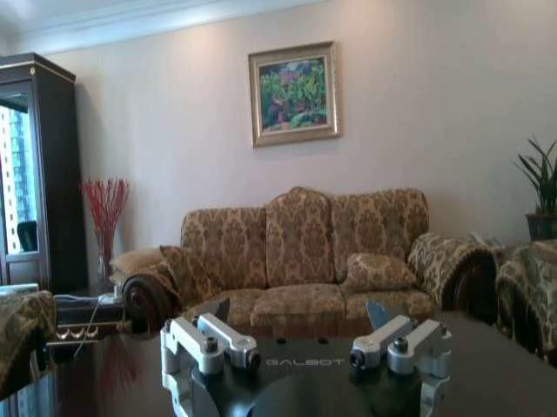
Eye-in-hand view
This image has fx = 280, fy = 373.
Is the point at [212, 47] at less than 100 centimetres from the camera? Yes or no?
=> no
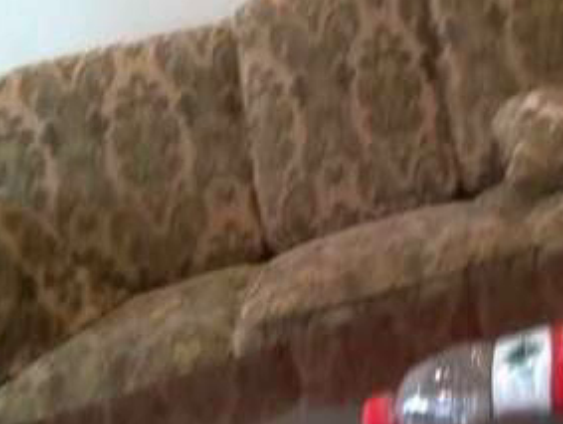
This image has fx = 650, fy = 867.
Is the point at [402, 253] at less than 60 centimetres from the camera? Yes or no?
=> no
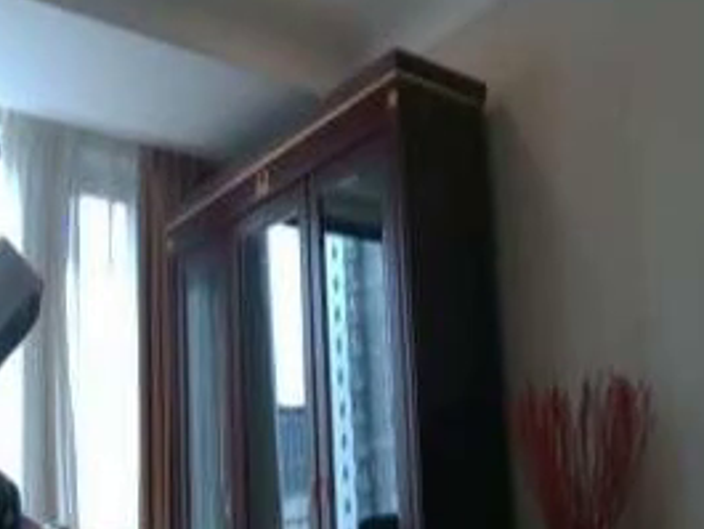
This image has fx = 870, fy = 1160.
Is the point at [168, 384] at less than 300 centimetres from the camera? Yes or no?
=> no
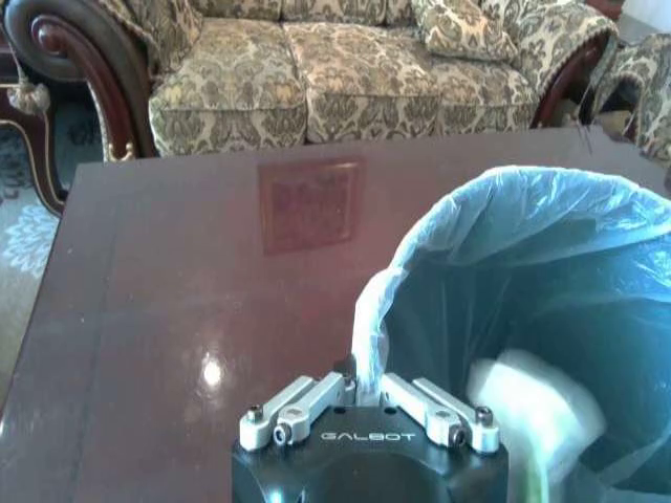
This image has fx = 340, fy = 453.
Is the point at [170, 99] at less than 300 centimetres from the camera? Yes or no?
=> yes
